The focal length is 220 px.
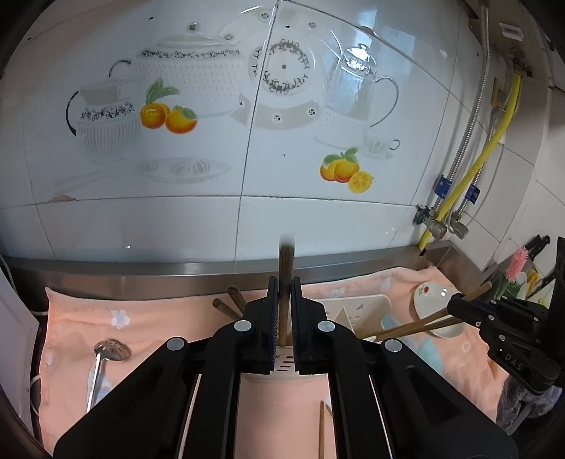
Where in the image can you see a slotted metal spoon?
[111, 350]

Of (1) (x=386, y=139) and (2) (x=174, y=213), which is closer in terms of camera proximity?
(2) (x=174, y=213)

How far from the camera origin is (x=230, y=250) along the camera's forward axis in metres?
0.316

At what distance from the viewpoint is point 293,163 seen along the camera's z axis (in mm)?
265

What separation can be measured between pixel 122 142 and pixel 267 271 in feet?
0.882

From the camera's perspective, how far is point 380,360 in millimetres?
64

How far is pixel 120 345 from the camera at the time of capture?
0.759 feet

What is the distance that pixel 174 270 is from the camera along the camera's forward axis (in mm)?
283

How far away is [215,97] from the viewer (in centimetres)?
18.8

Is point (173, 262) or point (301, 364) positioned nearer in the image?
point (301, 364)

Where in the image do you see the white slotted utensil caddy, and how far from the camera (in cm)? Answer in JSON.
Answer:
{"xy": [357, 307], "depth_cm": 28.5}

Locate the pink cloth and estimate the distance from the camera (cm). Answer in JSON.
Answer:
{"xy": [148, 318], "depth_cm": 28.1}

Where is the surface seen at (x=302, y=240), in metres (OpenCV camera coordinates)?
(0.029, 0.021, 0.349)

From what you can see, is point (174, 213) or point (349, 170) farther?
point (349, 170)

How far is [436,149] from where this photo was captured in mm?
324

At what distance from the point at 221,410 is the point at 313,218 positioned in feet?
0.987

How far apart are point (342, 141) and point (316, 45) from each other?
0.132 m

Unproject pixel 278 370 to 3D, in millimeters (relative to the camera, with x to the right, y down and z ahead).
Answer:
(-9, 192, 248)

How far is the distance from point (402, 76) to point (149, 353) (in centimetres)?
56.8

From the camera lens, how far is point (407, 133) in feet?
0.936
